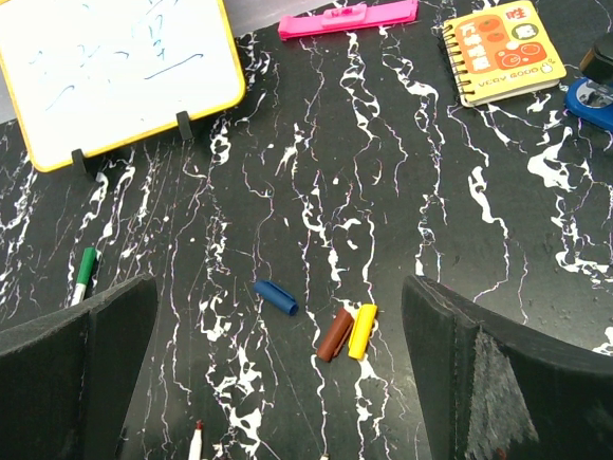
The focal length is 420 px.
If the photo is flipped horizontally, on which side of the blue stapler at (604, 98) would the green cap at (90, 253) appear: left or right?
Right.
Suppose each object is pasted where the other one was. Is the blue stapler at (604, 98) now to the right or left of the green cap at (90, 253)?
Left.
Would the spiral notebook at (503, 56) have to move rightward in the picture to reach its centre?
No.
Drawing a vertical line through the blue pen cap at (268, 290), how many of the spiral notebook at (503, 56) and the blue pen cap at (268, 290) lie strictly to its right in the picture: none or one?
One.
